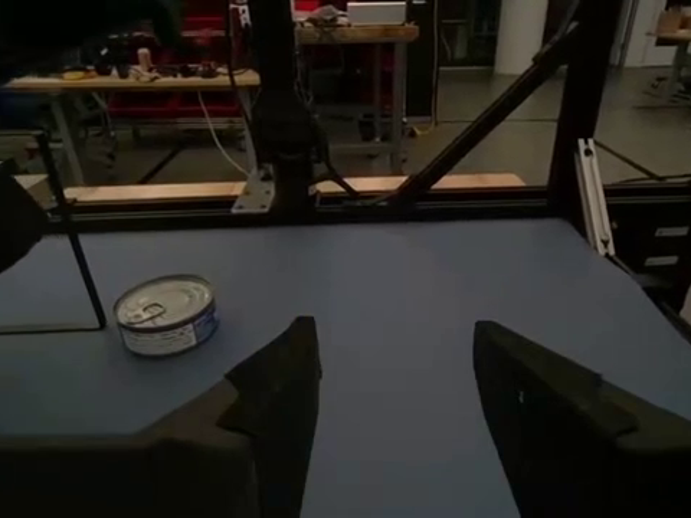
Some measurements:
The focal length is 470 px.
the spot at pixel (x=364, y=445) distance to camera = 31.1 centimetres
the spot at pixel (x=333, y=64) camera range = 341.3 centimetres
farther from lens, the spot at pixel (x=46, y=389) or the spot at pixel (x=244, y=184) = The spot at pixel (x=244, y=184)
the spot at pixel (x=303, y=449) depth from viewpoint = 8.8 centimetres
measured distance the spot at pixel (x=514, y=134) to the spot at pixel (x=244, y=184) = 364.2 centimetres
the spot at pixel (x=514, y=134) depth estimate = 389.4 centimetres
